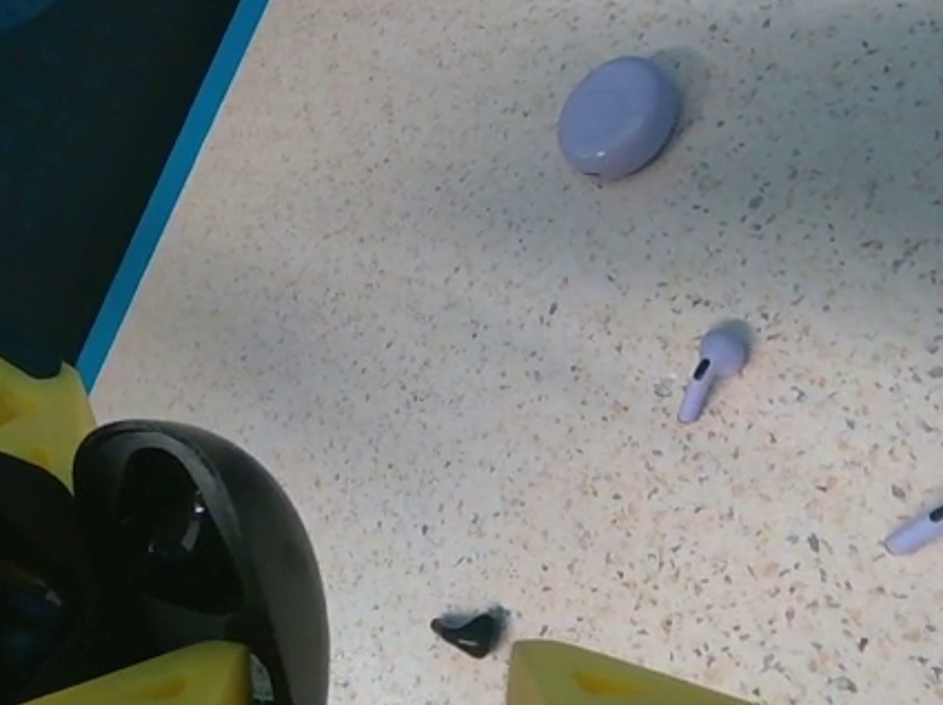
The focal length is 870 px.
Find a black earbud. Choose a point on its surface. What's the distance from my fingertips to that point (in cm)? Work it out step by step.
Where the fingertips would meet: at (377, 681), depth ~ 9.3 cm
Black earbud: at (471, 630), depth ~ 31.4 cm
Ahead = object depth - fingertip depth = 31.4 - 9.3 = 22.1 cm
Right of the fingertips ~ 3.7 cm
Down from the fingertips ~ 6.4 cm
Total distance = sqrt(ahead**2 + right**2 + down**2) = sqrt(22.1**2 + 3.7**2 + 6.4**2) = 23.3 cm
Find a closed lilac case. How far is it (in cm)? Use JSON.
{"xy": [622, 118], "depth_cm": 32.9}
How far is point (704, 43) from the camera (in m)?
0.337
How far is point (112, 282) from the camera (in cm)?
73.3
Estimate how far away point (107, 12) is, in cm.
67.1
